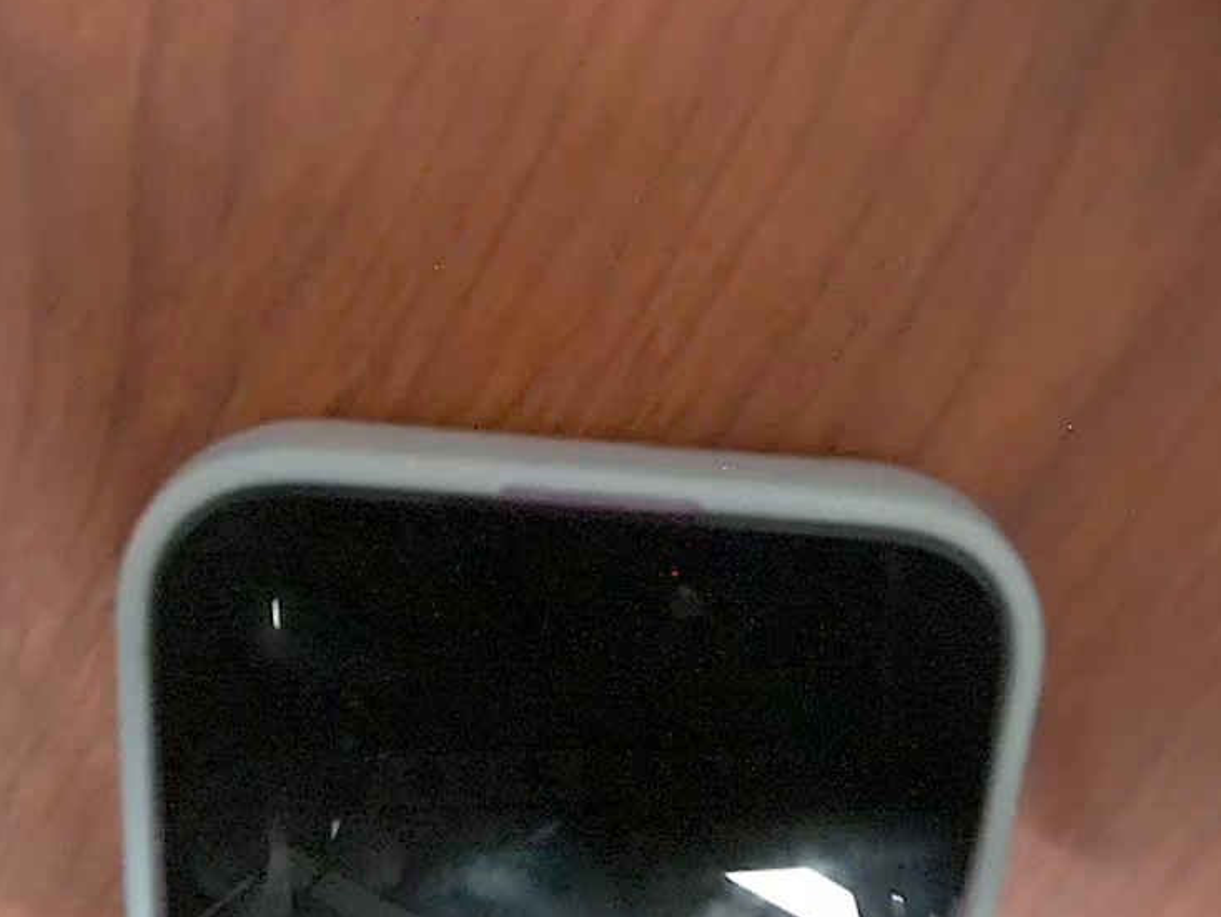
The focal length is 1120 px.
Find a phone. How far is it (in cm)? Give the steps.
Position in the image: (576, 724)
Edge pixels: (128, 912), (992, 912)
Size in pixels = 992 - 128 = 864 px
Real size ≈ 7.6 cm
Depth = focal length × real size / size in pixels = 1120 × 7.6 / 864 = 9.9 cm
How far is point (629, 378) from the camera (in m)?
0.095
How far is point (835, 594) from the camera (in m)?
0.092
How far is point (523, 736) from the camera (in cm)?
9.4
